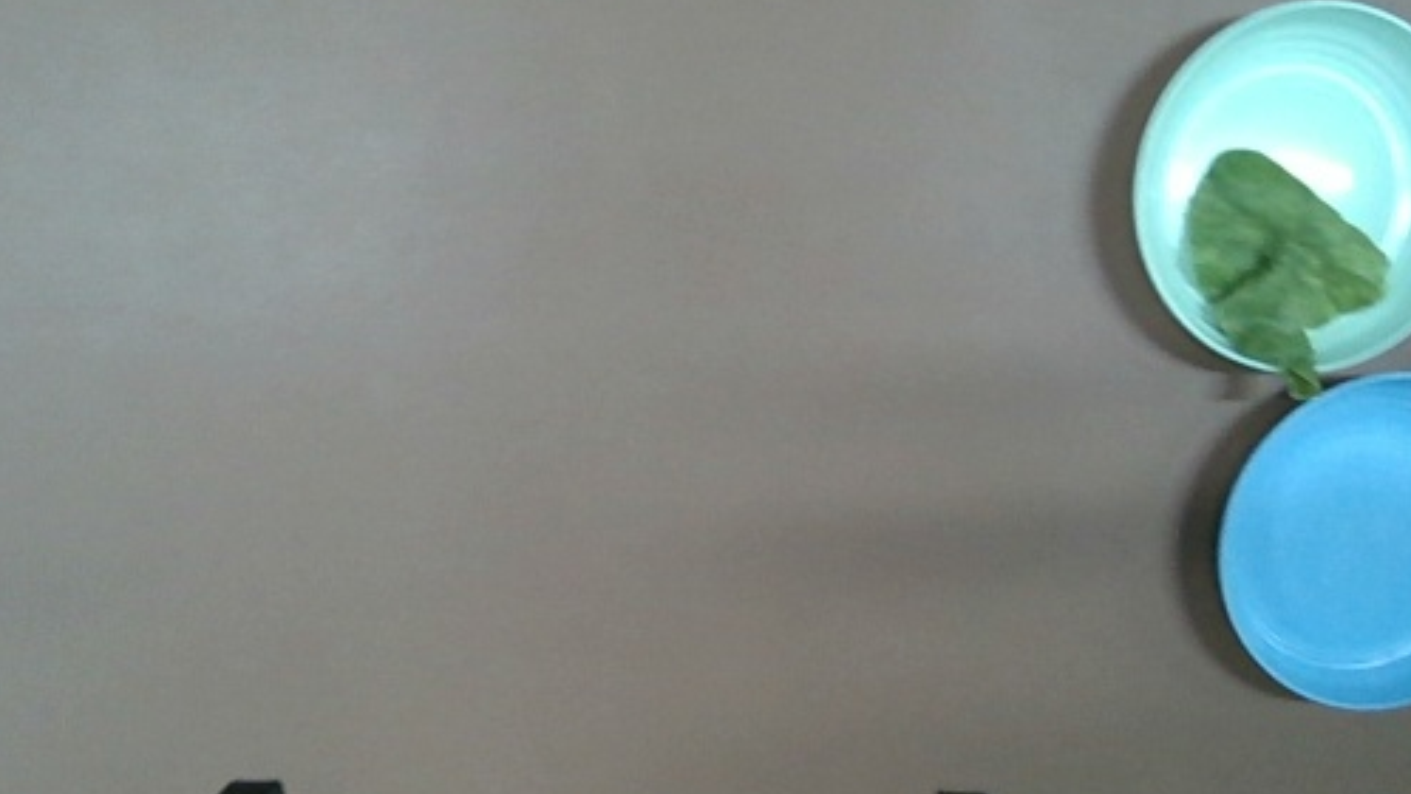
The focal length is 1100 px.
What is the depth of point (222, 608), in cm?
60.9
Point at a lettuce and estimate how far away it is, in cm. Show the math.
Pixel: (1282, 256)
Edge pixels: (1189, 207), (1337, 316)
Span in pixels = sqrt((1337 - 1189)^2 + (316 - 207)^2) = 184 px
Real span ≈ 10.2 cm
Depth = focal length * real span / span in pixels = 1100 * 10.2 / 184 = 61.0 cm
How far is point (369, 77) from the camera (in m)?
0.58
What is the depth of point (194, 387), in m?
0.59
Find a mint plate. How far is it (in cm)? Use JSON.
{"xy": [1352, 72], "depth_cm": 60.0}
